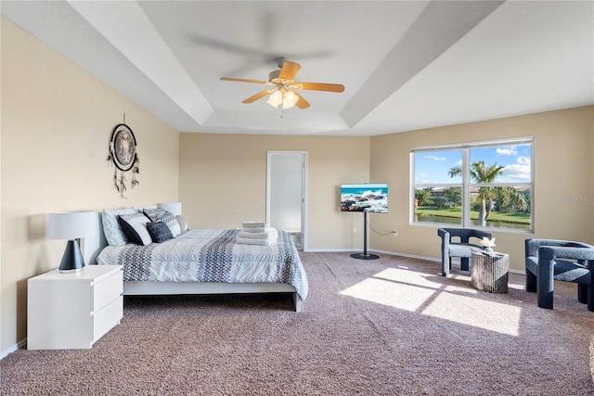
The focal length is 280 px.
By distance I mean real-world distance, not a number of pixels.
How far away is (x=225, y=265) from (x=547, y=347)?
9.31 feet

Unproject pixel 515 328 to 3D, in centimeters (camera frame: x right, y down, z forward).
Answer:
(198, 118, 249)

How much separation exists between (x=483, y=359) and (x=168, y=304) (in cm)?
294

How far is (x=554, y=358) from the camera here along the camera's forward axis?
2.04m

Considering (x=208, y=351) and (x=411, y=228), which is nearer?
(x=208, y=351)

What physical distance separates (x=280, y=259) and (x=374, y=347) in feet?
3.85

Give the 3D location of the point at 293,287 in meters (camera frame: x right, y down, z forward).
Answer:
(-0.03, 0.93, 2.84)

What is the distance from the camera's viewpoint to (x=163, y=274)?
275 cm

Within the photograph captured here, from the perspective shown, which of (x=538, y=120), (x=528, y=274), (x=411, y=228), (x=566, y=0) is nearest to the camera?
(x=566, y=0)

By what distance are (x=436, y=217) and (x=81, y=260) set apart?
208 inches

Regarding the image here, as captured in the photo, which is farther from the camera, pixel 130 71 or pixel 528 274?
pixel 528 274

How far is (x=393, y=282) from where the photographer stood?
3775mm

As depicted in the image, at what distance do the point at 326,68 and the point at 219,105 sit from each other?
2148 millimetres

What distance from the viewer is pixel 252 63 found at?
3.12 m

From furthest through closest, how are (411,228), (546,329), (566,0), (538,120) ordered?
(411,228) > (538,120) > (546,329) > (566,0)

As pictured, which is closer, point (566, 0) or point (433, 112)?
point (566, 0)

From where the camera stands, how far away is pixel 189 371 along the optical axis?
1875mm

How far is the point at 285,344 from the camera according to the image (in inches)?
87.3

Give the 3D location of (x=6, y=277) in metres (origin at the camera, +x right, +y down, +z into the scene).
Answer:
(-2.14, 0.59, 2.03)

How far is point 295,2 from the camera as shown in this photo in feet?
7.02

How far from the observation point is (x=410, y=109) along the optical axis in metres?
4.02

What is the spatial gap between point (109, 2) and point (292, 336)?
118 inches

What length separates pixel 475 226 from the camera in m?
4.76
